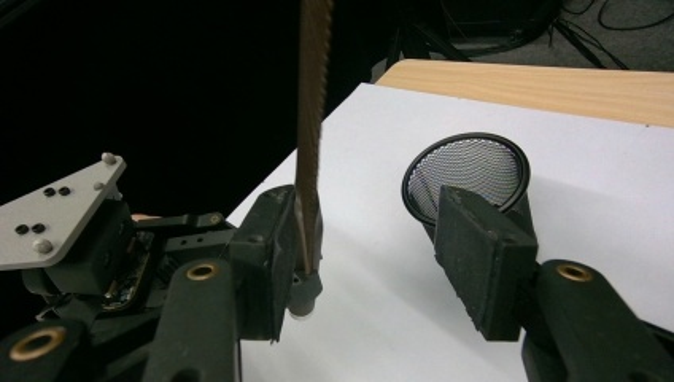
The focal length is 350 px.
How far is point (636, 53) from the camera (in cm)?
117.0
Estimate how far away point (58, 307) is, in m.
0.178
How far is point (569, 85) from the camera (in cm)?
41.0
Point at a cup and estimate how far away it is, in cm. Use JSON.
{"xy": [468, 174], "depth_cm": 28.9}
